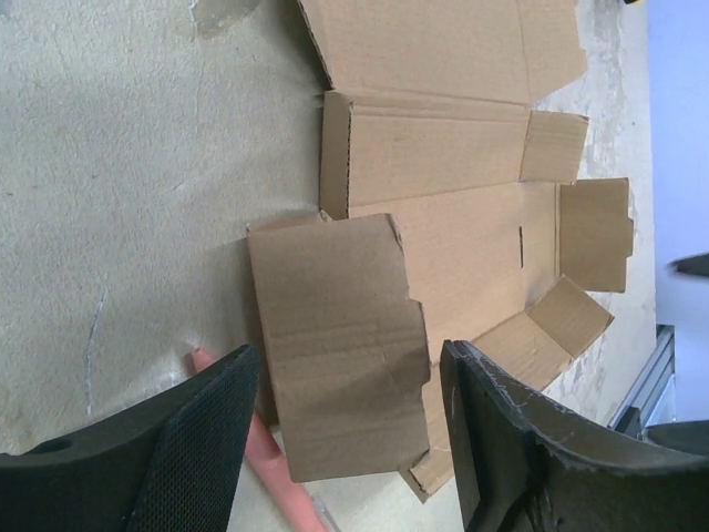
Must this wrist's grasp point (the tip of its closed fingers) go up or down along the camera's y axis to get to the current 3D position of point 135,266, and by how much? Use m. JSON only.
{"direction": "up", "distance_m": 0.025}

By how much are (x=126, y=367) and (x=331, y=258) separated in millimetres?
72

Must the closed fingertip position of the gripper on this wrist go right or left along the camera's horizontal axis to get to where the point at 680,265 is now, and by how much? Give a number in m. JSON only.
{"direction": "right", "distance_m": 0.128}

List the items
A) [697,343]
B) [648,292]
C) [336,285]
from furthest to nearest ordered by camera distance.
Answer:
1. [697,343]
2. [648,292]
3. [336,285]

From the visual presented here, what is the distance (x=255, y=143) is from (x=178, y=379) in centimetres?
8.8

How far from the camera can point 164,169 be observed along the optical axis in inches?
6.20

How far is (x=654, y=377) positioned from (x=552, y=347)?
15.96 inches

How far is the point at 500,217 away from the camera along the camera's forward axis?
309mm

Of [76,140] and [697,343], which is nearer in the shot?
[76,140]

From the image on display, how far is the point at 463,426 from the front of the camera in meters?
0.131

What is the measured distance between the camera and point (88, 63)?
0.463 feet

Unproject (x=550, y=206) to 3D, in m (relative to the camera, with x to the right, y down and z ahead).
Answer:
(0.152, -0.046, 0.362)

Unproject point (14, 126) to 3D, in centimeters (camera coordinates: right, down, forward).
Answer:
(-8.9, -3.7, 13.0)

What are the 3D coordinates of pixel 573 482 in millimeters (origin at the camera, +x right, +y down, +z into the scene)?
(29, 29, 61)

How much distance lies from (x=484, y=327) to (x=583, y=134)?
141mm

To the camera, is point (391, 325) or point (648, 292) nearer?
point (391, 325)

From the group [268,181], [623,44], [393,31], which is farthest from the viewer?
[623,44]

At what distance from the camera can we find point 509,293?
0.322 meters

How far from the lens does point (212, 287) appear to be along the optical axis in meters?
0.171

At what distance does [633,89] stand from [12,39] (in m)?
0.562

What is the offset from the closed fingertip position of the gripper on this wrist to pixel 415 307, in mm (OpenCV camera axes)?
(19, -12, 6)

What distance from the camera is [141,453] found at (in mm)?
78

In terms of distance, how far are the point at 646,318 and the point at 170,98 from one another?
618 mm

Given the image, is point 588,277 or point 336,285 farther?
point 588,277

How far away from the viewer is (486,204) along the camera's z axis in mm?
297

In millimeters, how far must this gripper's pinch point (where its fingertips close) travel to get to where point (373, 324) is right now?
11

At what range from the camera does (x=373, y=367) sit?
0.157m
